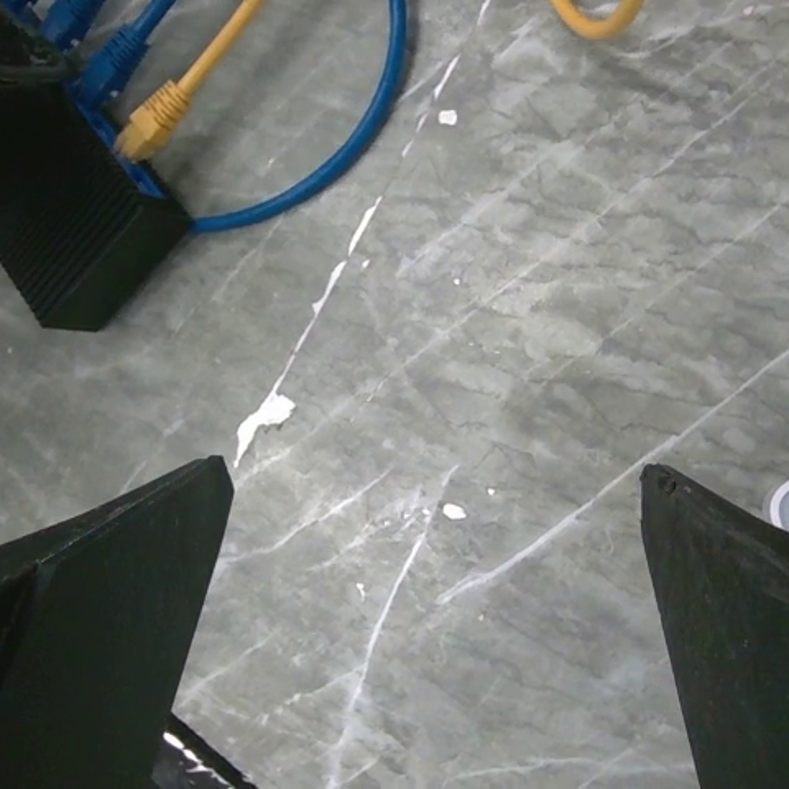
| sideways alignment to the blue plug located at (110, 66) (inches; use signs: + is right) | -5.0 |
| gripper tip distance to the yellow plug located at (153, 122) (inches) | 7.8 |
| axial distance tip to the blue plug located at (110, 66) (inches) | 7.4 |
